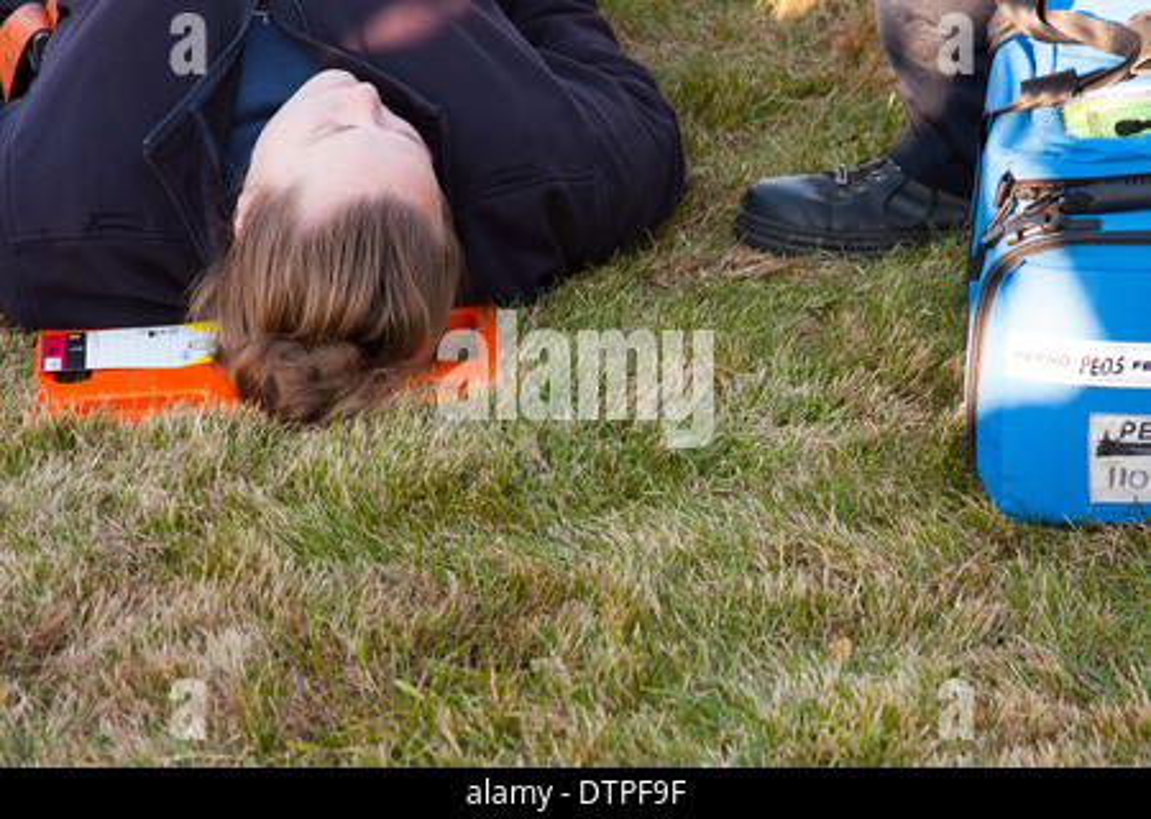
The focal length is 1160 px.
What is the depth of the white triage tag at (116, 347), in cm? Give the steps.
Edge pixels: (39, 355), (213, 344)
Actual size ≈ 36.7 cm
Size in the image = √((213 - 39)² + (355 - 344)²) = 174 px
Distance from the camera = focal length × actual size / size in the image = 1160 × 36.7 / 174 = 244.7 cm
